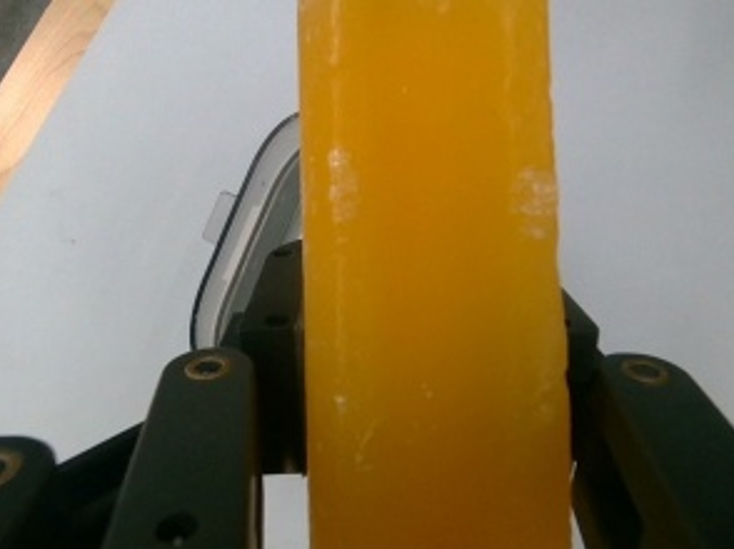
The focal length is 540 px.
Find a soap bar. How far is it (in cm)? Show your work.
Pixel: (435, 320)
Edge pixels: (306, 301), (561, 296)
Apparent size = sqrt((561 - 306)^2 + (301 - 296)^2) = 255 px
Actual size: about 3.5 cm
Depth = focal length * actual size / apparent size = 540 * 3.5 / 255 = 7.4 cm
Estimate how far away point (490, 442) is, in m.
0.07
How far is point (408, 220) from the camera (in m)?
0.07
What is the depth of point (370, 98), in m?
0.07
